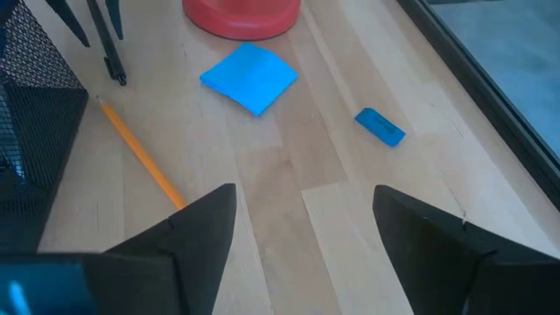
Query: How far is the small blue eraser at x=380, y=127 displaced sideways from the gripper fingers? Answer in a sentence.
Result: Lining my fingers up with the small blue eraser at x=380, y=127 takes a sideways move of 9.2 cm right.
Query: What is the depth gap between the gripper fingertips and the small blue eraser at x=380, y=127, along the approach direction only? Answer in a sentence.
Result: The axial distance from the jaws to the small blue eraser at x=380, y=127 is 18.7 cm.
